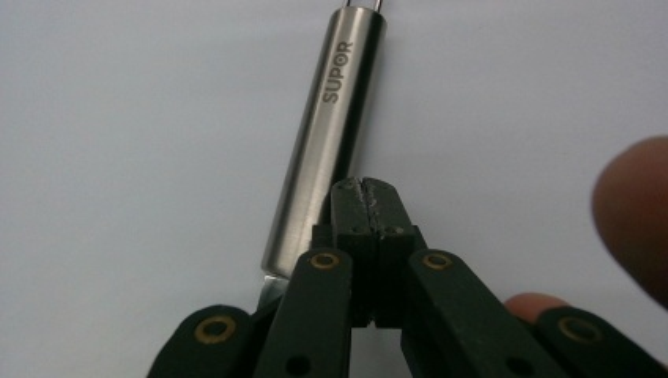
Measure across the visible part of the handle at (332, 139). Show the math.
Real size ~ 2.0 cm
Edges: (298, 130), (356, 146)
Apparent size = sqrt((356 - 298)**2 + (146 - 130)**2) = 60 px
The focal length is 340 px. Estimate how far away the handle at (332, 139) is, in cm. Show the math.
Distance from the camera = focal length * real size / apparent size = 340 * 2.0 / 60 = 11.3 cm
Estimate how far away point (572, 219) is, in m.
0.11
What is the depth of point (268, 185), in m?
0.13
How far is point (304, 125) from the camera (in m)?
0.12
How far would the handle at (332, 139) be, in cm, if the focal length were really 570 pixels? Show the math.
Distance from the camera = focal length * real size / apparent size = 570 * 2.0 / 60 = 19.0 cm
